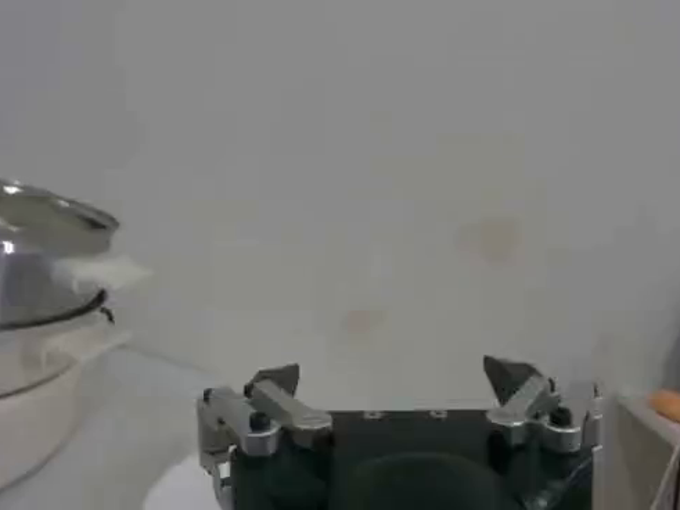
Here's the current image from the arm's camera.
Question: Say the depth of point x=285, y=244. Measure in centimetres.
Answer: I'd estimate 66.3 cm.

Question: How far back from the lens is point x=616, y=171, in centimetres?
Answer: About 62.4 cm.

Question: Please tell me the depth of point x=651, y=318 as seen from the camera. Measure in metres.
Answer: It's roughly 0.643 m from the lens.

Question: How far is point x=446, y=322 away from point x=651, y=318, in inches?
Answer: Just about 12.3 in.

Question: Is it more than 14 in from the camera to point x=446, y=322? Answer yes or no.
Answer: yes

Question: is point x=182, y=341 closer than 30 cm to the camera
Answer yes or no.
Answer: no

